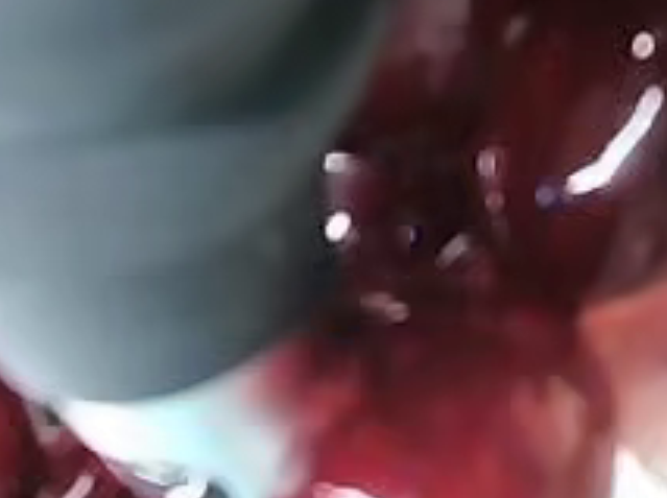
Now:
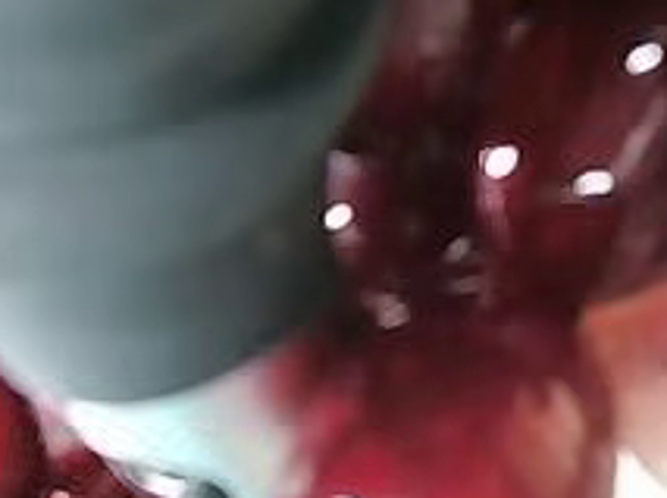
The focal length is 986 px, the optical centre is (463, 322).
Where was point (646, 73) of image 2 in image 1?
moved
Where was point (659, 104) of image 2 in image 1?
moved
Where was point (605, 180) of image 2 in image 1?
moved
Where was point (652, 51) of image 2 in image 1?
moved
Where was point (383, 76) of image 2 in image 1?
on the gripper
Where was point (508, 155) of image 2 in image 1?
moved
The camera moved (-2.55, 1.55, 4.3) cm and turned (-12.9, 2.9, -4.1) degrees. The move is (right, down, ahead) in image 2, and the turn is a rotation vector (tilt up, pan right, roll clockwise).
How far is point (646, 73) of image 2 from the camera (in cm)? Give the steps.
In image 1: it moved, so can't triangulate
Estimated depth ~ 7.8 cm
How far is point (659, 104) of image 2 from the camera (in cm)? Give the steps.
In image 1: it moved, so can't triangulate
Estimated depth ~ 7.8 cm
